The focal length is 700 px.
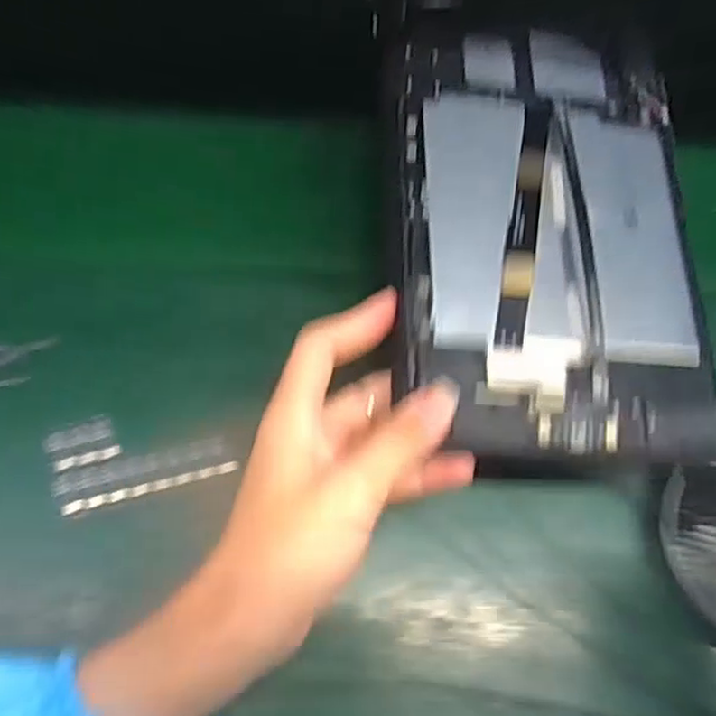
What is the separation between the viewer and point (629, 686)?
1.165 ft

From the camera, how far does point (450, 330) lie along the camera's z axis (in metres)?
0.321

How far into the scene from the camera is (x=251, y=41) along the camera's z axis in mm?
943

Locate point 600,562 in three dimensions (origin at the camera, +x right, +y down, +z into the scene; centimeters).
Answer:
(12.8, 10.9, 36.9)

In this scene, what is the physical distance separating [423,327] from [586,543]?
153 millimetres

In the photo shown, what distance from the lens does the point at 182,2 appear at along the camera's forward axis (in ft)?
3.000

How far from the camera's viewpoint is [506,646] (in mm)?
358

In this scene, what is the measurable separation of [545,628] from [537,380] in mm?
139

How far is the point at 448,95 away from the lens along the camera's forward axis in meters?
0.377

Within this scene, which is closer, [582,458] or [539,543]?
[582,458]

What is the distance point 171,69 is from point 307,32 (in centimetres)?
18.3

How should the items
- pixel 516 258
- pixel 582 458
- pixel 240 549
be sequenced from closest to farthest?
pixel 240 549 → pixel 582 458 → pixel 516 258

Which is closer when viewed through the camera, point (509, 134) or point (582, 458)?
point (582, 458)

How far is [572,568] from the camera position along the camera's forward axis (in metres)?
0.368

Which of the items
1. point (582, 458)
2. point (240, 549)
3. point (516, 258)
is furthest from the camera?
point (516, 258)

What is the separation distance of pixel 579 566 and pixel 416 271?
0.178 m

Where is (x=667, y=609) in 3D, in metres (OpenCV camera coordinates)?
(0.161, 0.132, 0.363)

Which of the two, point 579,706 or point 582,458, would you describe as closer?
point 582,458

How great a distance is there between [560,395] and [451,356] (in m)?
0.051

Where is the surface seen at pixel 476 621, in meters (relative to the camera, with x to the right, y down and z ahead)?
(0.062, 0.140, 0.363)

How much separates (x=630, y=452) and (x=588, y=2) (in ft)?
2.403

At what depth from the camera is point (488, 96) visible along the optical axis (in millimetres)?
383

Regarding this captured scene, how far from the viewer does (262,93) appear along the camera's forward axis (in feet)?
3.135
